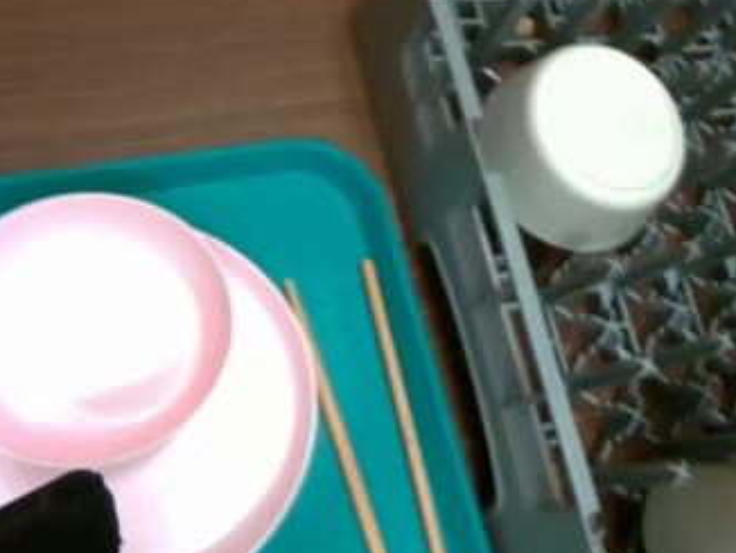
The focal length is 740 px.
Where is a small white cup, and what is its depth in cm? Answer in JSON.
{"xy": [583, 136], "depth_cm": 37.9}
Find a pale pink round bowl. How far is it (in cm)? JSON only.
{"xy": [30, 348], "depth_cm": 34.2}
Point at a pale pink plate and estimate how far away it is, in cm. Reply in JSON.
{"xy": [206, 490], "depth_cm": 35.3}
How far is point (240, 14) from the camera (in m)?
0.440
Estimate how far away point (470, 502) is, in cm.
38.7
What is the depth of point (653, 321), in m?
0.465
